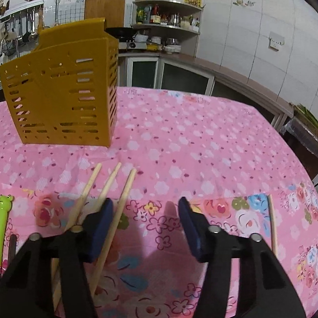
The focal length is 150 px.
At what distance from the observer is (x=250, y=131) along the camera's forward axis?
0.942 ft

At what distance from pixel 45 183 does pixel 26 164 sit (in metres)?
0.05

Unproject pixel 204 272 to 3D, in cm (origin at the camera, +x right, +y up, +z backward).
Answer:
(4.2, -9.5, -9.8)

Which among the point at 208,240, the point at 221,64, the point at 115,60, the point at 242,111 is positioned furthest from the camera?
the point at 221,64

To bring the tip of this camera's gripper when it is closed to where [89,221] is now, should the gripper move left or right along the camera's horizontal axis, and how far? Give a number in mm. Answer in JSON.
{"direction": "left", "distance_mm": 31}

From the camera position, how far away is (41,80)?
4.26 inches

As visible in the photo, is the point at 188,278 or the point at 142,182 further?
the point at 142,182

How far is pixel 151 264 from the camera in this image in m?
0.10

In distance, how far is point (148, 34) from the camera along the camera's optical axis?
4.175 ft

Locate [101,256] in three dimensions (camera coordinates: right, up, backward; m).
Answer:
(-0.044, -0.078, -0.095)

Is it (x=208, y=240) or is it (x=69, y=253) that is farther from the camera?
(x=208, y=240)

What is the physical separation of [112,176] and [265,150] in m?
0.28

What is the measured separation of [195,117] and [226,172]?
130 mm

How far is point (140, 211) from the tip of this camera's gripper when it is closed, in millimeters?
12

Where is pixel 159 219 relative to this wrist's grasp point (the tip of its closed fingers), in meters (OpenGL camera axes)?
(0.013, -0.016, 0.000)

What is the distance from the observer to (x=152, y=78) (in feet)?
3.97

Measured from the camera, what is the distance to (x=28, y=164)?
137 mm

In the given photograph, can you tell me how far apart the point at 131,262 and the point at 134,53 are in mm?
1234

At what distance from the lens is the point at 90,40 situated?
0.10 metres

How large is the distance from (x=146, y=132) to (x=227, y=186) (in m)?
0.13

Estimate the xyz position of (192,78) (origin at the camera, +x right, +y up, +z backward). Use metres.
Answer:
(0.257, 0.592, -0.980)

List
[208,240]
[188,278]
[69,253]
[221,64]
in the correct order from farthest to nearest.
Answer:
[221,64] → [188,278] → [208,240] → [69,253]

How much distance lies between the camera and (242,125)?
29.4cm

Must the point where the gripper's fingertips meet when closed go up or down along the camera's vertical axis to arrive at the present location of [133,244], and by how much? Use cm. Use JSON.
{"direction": "down", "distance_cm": 3.3}

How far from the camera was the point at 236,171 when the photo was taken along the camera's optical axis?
0.618ft

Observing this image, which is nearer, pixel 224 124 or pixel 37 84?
pixel 37 84

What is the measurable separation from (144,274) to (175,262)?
2.7cm
